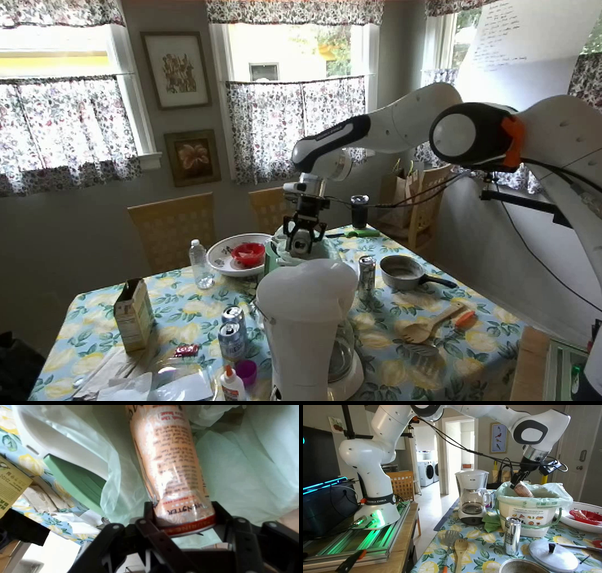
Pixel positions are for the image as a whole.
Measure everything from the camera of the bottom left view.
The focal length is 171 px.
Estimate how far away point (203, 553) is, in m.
0.093
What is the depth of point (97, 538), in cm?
10.3
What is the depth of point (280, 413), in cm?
16.7
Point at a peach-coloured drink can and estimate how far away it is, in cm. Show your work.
Location: (173, 463)
Endpoints: (142, 474), (197, 458)
Size in pixels = sqrt((197 - 142)^2 + (474 - 458)^2) = 57 px
True size: about 5.0 cm
Depth = focal length * true size / size in pixels = 171 * 5.0 / 57 = 15.0 cm
